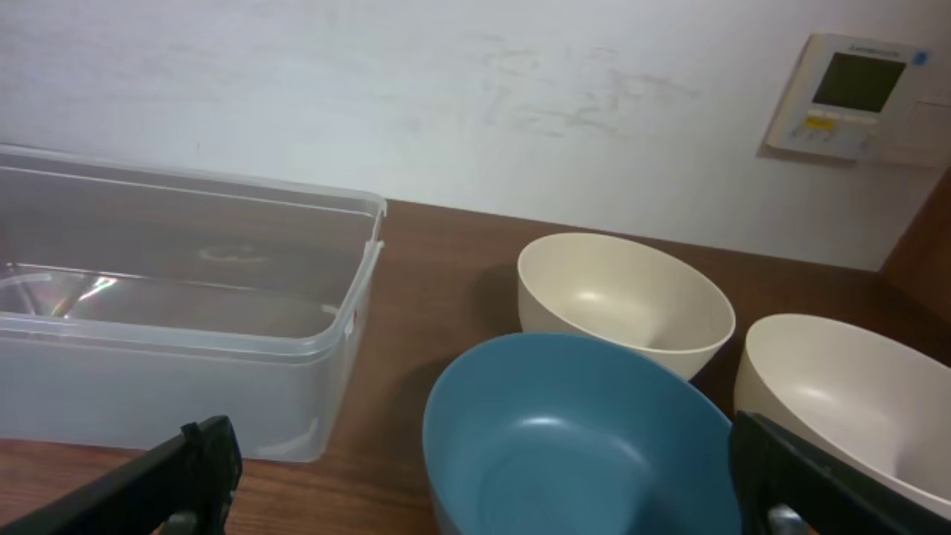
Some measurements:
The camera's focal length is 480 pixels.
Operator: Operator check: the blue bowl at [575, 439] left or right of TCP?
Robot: right
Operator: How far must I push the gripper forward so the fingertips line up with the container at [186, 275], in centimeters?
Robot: 29.1
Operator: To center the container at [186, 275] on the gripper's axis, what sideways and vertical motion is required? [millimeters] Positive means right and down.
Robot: (-242, 104)
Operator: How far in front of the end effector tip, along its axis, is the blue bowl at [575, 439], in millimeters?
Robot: 159
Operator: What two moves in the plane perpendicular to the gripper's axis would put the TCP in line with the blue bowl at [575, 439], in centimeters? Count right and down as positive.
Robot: (6.5, 15.4)
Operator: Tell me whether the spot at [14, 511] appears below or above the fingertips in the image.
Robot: below
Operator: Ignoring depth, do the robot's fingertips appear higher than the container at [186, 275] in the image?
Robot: no
